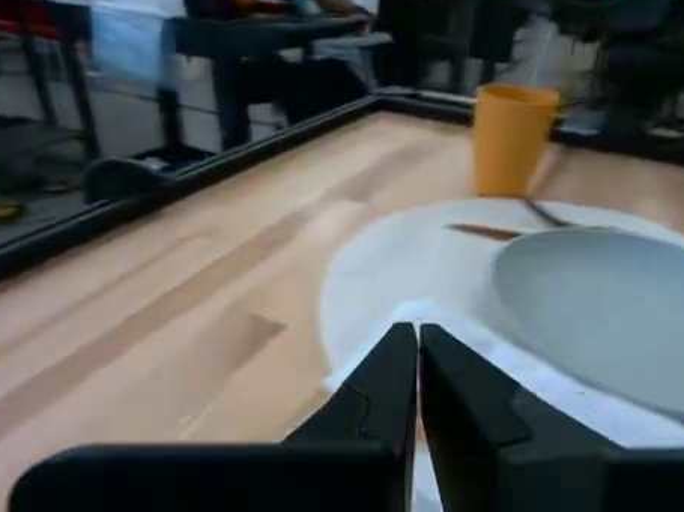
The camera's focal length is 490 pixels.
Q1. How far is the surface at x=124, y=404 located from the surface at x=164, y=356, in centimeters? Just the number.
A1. 3.6

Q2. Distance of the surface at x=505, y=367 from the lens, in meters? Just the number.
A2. 0.251

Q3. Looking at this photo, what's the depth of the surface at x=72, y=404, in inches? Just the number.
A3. 10.0

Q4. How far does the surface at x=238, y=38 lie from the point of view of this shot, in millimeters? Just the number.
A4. 1338

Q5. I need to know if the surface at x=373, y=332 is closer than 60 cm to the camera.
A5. yes

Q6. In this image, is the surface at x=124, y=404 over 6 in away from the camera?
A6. yes

